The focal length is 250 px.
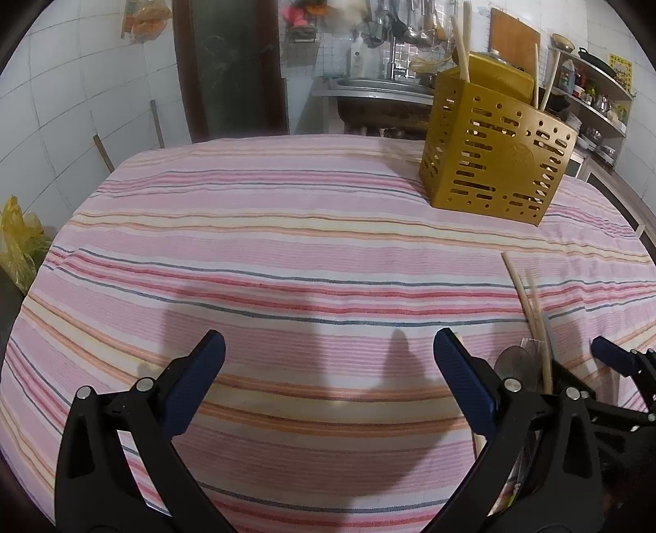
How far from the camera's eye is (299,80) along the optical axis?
3.746 ft

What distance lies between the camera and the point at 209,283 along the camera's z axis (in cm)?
16.3

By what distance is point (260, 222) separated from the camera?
0.207m

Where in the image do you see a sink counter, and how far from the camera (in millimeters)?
[369,89], 753 millimeters

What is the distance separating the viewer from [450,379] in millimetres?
87

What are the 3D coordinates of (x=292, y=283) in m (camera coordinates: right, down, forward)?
(-0.023, 0.015, 0.165)

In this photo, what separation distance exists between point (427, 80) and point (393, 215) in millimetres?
1361

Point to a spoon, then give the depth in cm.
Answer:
[513, 364], 11.4 cm

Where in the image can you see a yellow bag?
(16, 242)

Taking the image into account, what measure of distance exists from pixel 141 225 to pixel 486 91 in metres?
0.340

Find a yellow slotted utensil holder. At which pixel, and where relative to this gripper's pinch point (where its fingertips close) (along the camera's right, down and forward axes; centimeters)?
(496,164), offset (15.9, -12.6, 5.7)

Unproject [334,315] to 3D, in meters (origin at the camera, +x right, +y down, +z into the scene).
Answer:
(0.004, 0.032, 0.150)

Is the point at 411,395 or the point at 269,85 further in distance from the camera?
the point at 269,85

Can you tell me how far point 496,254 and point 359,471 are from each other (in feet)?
0.639

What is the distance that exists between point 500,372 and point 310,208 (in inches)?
7.70

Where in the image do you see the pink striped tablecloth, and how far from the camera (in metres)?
(287, 246), 0.189 metres

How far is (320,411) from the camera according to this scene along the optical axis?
0.364ft

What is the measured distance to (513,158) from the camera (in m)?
0.178

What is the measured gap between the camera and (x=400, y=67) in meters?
1.010

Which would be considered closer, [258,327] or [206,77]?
[258,327]

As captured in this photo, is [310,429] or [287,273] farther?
[287,273]

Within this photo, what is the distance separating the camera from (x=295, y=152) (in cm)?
30.4
